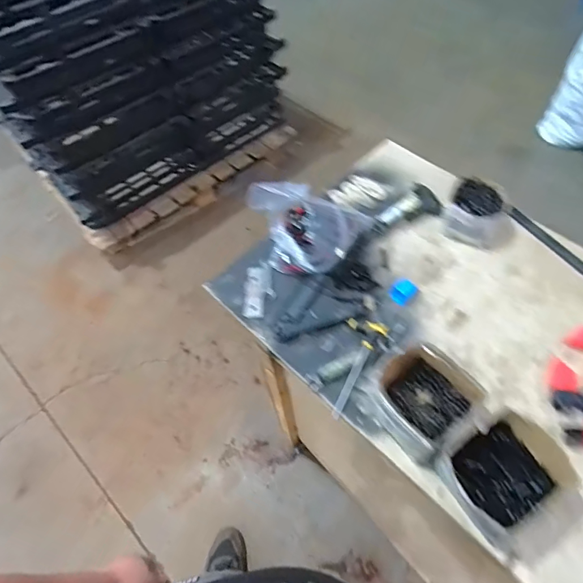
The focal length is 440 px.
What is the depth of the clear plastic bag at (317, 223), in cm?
93.6
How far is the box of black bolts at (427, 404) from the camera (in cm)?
71.6
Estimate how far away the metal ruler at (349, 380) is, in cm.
77.7
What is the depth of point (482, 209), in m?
0.925
